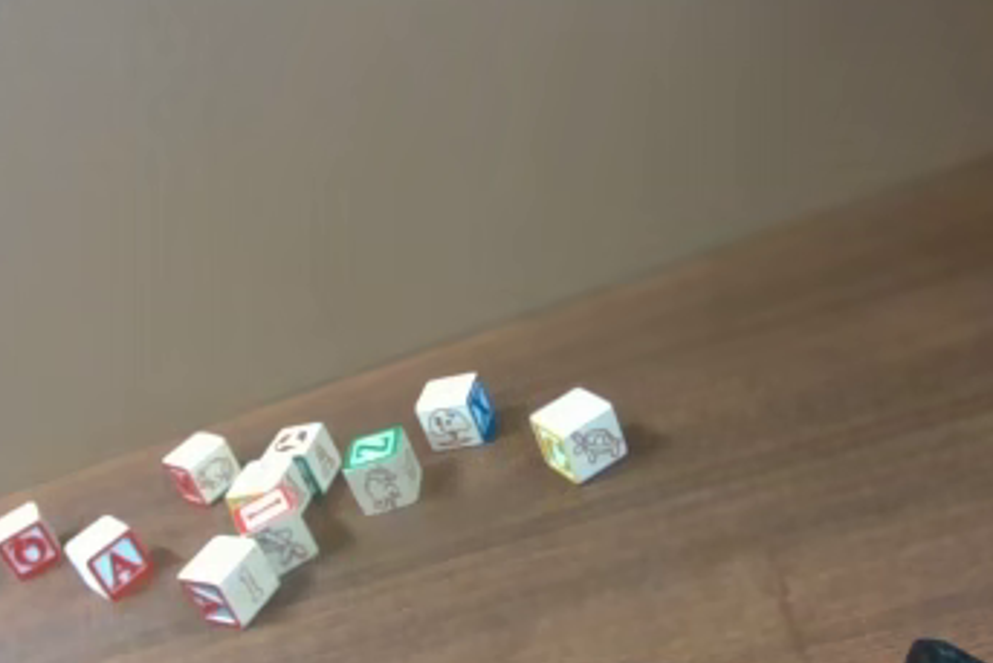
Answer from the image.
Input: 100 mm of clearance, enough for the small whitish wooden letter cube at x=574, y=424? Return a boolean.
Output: true
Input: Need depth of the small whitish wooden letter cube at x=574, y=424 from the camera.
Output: It's 0.444 m away.
